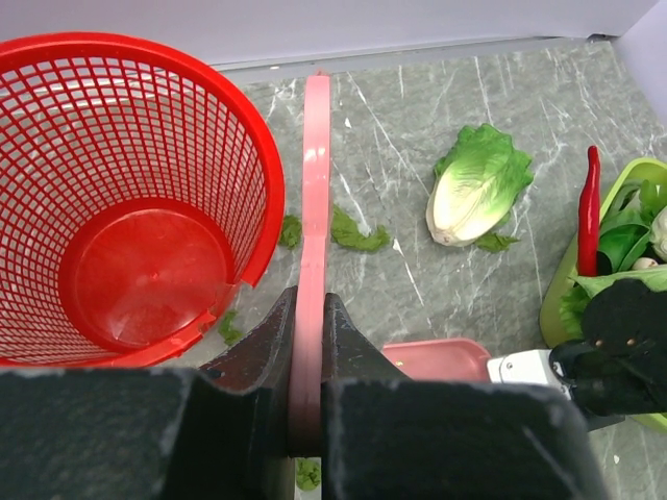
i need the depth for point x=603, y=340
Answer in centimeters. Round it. 29 cm
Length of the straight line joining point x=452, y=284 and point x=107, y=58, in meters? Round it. 0.45 m
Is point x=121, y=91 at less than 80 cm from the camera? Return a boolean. true
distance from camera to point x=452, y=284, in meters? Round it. 0.54 m
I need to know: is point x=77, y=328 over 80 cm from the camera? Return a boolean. false
